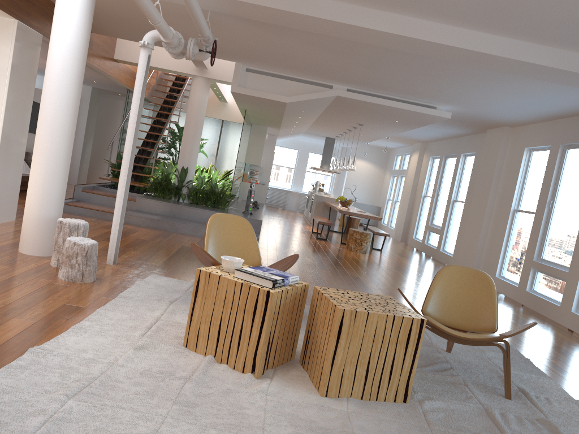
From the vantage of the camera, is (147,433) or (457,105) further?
(457,105)

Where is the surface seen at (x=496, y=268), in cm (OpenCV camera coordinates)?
(339, 85, 819)

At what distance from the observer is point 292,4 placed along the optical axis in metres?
4.49

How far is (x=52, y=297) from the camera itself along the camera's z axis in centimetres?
361

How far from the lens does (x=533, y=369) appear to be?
4120 mm

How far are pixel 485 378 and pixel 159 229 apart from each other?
5.34 meters

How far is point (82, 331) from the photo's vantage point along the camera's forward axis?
3.07 meters

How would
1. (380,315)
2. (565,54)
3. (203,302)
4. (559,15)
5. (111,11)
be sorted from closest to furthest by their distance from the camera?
(380,315), (203,302), (559,15), (565,54), (111,11)

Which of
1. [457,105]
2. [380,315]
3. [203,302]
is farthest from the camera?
[457,105]

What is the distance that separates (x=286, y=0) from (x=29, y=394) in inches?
147

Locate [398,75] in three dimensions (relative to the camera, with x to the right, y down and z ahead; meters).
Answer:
(1.40, -1.82, 6.43)

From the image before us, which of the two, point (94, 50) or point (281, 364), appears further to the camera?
point (94, 50)

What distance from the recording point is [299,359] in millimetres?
3259

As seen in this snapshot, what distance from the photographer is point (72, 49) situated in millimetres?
4544

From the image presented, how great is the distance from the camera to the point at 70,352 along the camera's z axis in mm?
2750

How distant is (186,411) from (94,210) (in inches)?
232

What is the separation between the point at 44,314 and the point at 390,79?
5.22 m

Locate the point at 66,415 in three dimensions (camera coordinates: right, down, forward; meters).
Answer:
(-0.94, 0.84, 2.12)

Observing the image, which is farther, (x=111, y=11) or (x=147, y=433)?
(x=111, y=11)

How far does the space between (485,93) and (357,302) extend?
4.62 meters

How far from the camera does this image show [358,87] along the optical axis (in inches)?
302

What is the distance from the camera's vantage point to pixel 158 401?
2397 mm

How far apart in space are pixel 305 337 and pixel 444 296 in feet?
4.31
